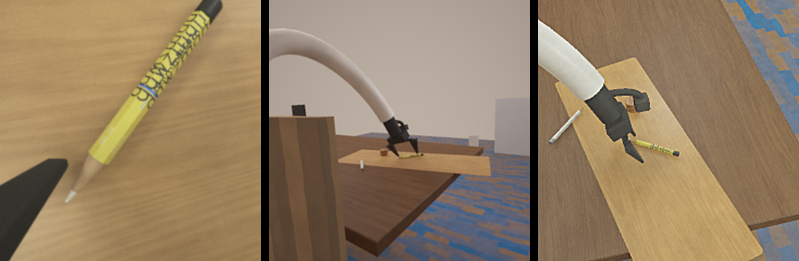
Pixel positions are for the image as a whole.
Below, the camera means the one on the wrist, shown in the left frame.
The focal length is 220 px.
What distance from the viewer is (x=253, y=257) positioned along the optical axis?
0.386 ft

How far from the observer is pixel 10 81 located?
104 mm

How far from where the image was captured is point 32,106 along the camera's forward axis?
105mm

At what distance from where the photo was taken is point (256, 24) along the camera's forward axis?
0.112 metres

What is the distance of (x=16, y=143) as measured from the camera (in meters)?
0.105

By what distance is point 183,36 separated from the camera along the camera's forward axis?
0.325ft

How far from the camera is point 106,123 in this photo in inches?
4.25

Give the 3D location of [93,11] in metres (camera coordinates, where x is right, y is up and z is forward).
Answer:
(-0.016, 0.054, 0.105)

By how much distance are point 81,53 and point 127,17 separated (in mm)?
28

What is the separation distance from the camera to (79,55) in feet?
0.346

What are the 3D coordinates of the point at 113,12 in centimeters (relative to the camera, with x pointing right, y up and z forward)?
(-0.7, 5.5, 10.6)

